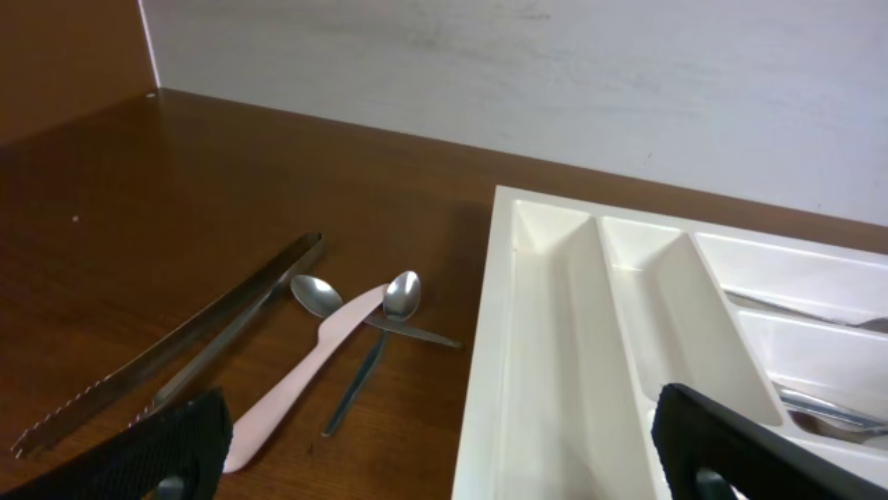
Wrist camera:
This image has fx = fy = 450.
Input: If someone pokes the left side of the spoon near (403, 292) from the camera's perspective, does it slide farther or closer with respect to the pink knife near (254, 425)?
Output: farther
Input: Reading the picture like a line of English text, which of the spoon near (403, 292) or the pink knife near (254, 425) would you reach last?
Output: the spoon
